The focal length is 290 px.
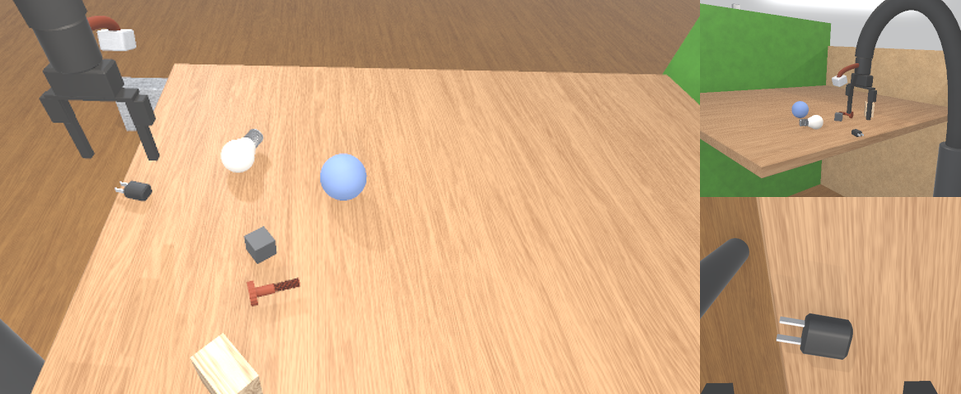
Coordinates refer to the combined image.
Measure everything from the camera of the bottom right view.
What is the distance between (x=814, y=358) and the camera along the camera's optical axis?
20.1cm

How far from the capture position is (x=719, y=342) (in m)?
1.11

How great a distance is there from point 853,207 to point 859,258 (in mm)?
30

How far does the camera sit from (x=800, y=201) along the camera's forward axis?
16.1 centimetres

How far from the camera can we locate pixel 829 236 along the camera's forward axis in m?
0.17

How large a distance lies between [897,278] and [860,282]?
23 mm

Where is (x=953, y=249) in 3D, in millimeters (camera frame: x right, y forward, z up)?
(75, 179, 28)

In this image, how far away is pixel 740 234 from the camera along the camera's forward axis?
0.96 metres

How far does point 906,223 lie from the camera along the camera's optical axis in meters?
0.17

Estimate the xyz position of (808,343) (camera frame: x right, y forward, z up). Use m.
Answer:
(-0.013, 0.174, -0.029)

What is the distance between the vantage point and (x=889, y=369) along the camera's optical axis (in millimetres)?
209

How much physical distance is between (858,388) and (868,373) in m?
0.01

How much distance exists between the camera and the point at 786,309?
0.19 metres
